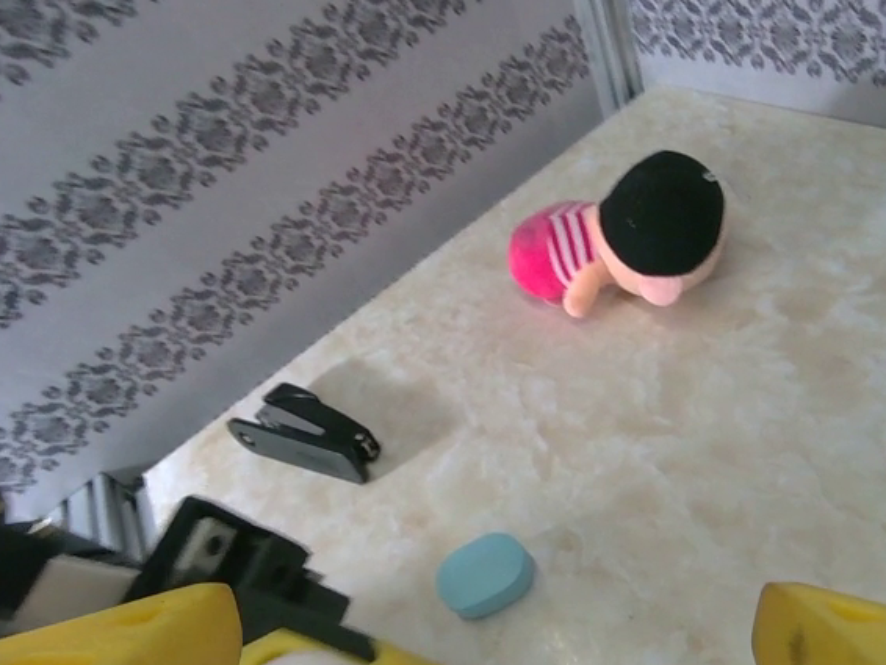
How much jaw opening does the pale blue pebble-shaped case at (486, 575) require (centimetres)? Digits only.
5.9
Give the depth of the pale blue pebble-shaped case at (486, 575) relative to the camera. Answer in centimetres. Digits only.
37.2
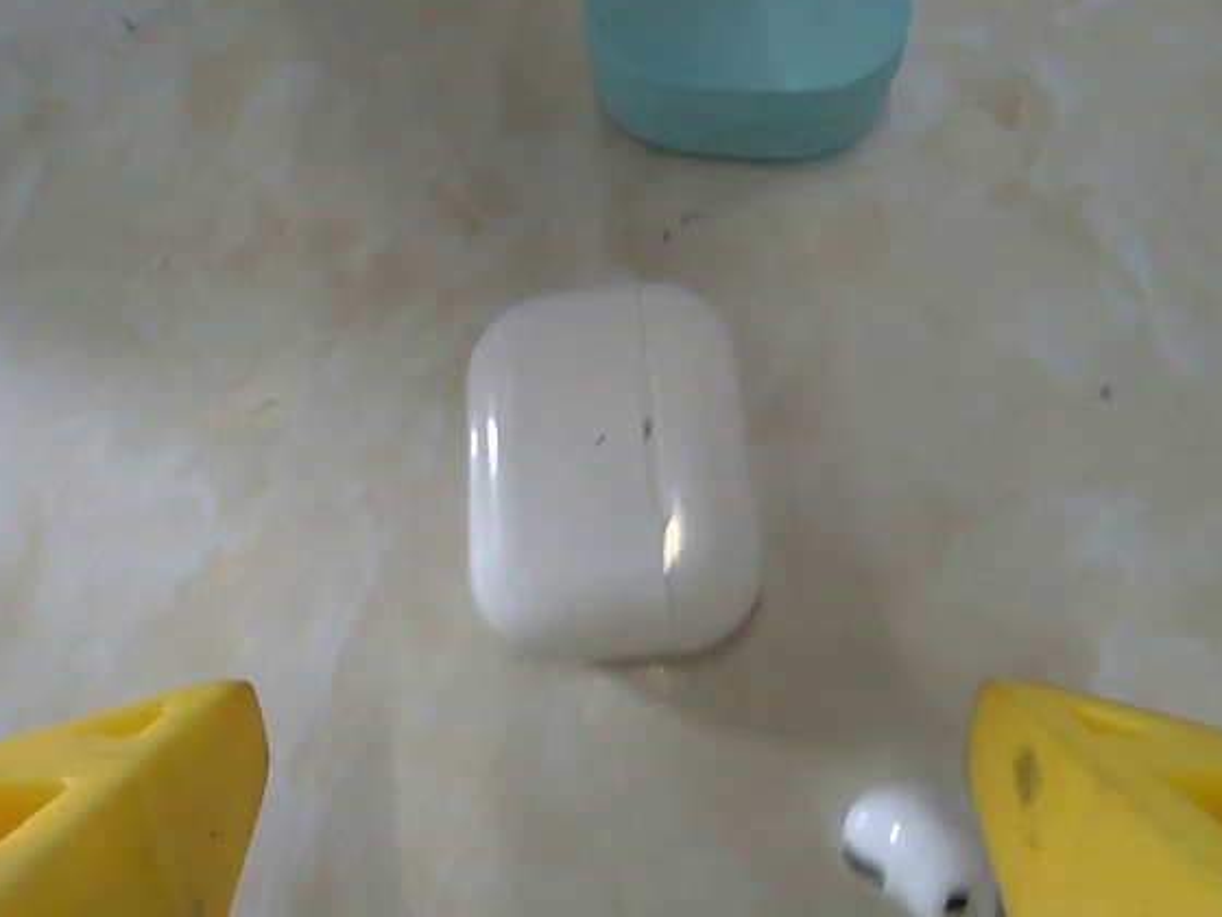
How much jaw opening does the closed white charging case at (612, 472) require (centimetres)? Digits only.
4.3
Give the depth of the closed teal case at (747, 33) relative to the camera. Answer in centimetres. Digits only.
15.0
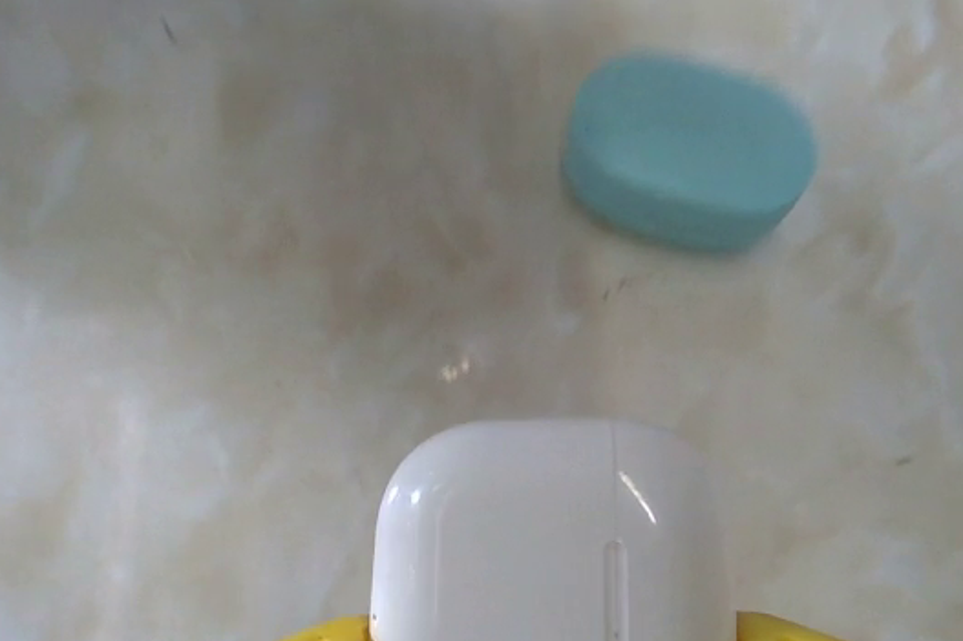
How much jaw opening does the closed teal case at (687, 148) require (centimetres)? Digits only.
5.8
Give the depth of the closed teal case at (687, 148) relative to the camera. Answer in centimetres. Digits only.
16.5
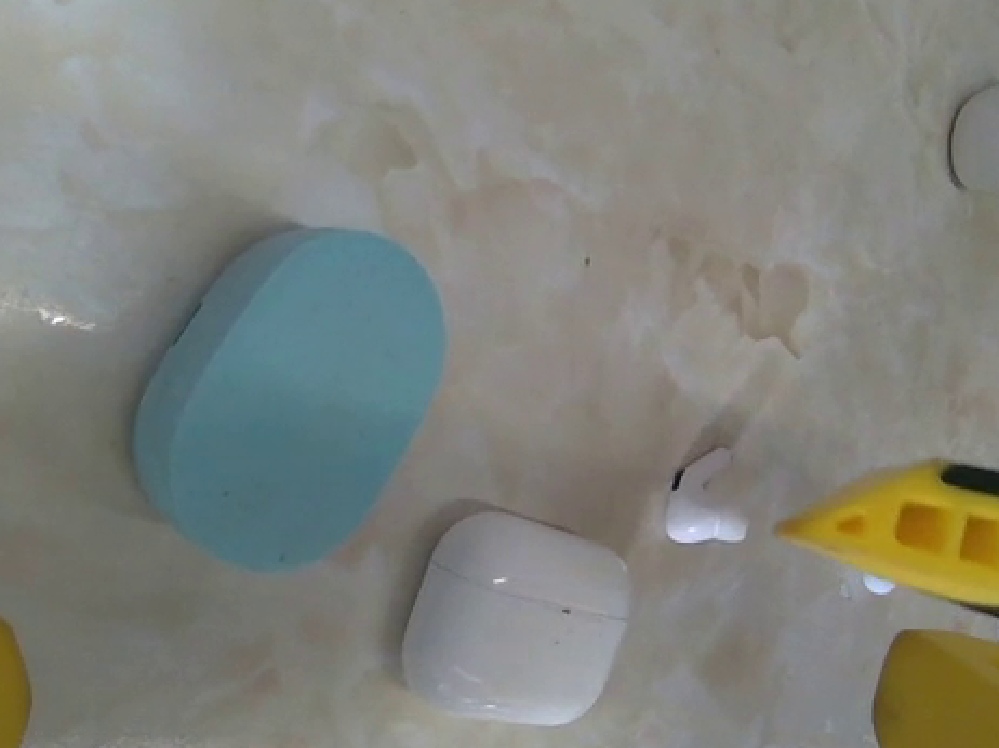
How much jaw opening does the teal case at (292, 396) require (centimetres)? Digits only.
4.3
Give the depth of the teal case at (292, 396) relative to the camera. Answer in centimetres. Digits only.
13.5
